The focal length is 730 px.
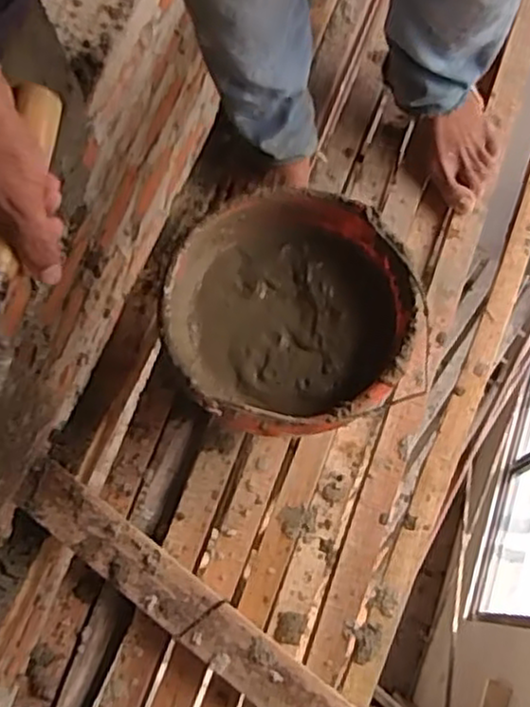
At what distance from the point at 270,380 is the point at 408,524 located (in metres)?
0.229

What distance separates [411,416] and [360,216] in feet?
0.777

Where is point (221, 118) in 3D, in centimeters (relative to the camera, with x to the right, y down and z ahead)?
(-5.1, -28.6, 91.5)

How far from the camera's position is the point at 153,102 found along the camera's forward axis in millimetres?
1111

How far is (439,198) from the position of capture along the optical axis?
89.4 cm

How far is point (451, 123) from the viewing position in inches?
34.36

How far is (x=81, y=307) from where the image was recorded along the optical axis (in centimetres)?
108.6

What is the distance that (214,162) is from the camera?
900mm

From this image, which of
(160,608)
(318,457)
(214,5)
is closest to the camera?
(214,5)

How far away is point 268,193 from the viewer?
0.732 m

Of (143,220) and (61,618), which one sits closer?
(61,618)

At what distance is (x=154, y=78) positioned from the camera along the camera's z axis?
1097 millimetres

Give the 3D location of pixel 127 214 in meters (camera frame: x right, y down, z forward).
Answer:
(-0.206, -0.210, 1.140)

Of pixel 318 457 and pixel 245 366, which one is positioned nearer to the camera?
pixel 245 366

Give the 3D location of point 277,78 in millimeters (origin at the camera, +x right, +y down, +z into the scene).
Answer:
(14, -273, 741)

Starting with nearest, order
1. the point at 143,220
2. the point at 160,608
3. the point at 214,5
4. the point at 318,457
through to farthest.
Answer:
the point at 214,5 → the point at 160,608 → the point at 318,457 → the point at 143,220

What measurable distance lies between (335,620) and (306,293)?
343mm

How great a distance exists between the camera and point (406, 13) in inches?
28.82

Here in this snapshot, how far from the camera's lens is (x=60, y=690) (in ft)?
2.445

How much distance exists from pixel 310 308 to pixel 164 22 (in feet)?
1.888

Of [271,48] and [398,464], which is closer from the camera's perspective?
[271,48]

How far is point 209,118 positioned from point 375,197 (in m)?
0.577

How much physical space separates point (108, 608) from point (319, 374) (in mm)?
337
